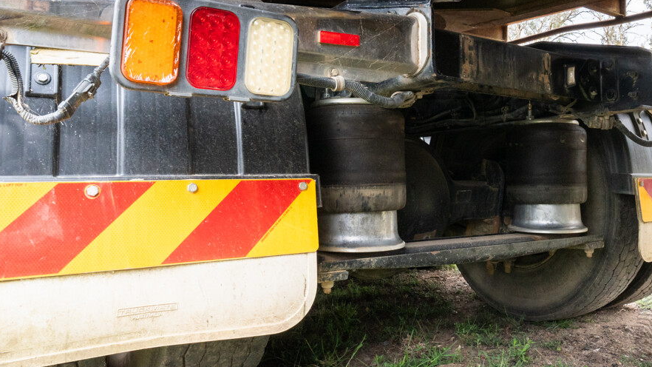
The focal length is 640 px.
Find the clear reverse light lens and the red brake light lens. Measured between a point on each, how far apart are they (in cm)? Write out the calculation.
Clear reverse light lens: pixel (269, 56), depth ≈ 101.7 cm
Red brake light lens: pixel (212, 49), depth ≈ 97.6 cm
Offset across the image ≈ 8.0 cm
Depth offset = 101.7 − 97.6 = 4.1 cm
Distance = √(offset across the image² + depth offset²) = √(8.0² + 4.1²) = 9.0 cm
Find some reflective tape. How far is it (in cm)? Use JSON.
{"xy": [117, 224], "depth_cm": 117.2}
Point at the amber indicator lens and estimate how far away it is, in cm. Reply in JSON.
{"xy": [151, 41], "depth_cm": 92.8}
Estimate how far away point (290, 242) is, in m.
1.329
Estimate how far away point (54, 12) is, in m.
0.965
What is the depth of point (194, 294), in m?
1.233
